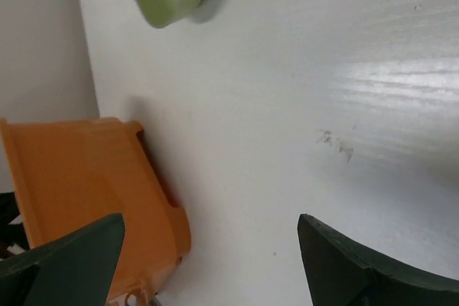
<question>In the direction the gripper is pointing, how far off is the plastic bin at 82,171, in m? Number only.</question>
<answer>0.151</answer>
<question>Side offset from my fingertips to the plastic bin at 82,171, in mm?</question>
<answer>left: 154</answer>
